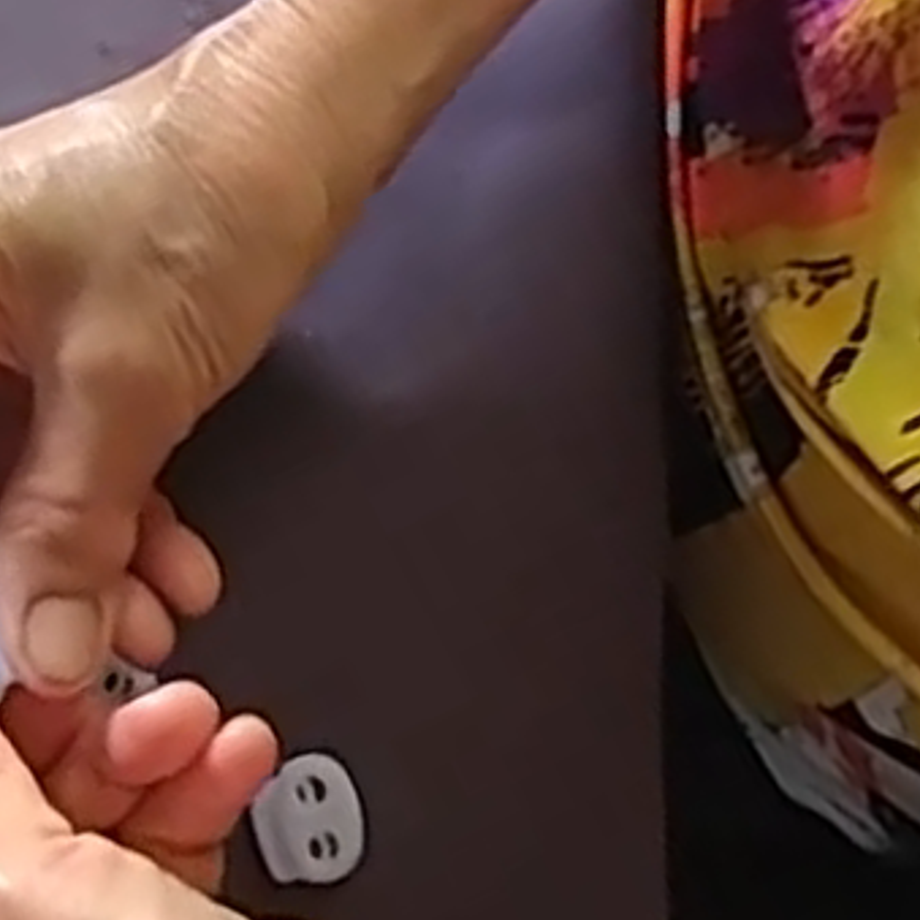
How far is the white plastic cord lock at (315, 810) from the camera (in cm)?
31.5
